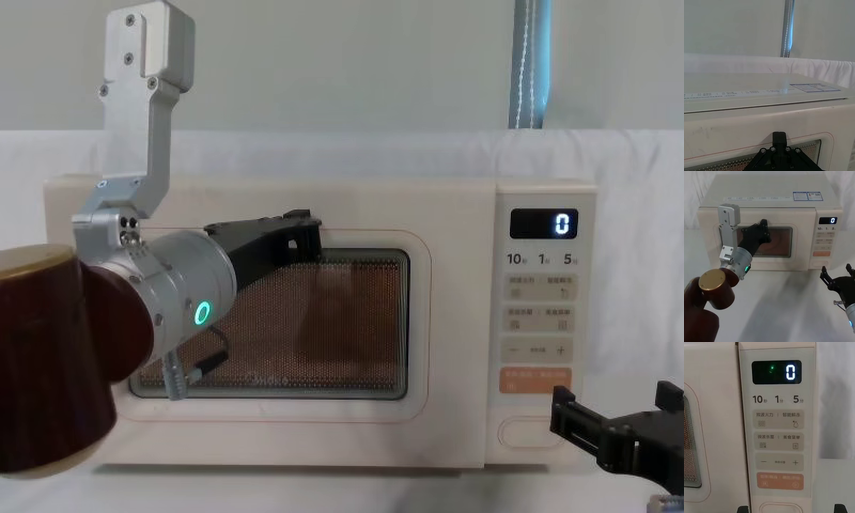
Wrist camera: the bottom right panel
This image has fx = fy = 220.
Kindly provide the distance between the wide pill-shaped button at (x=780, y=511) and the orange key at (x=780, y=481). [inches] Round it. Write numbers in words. Two inches.
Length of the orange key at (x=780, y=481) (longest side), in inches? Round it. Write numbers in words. Two inches.
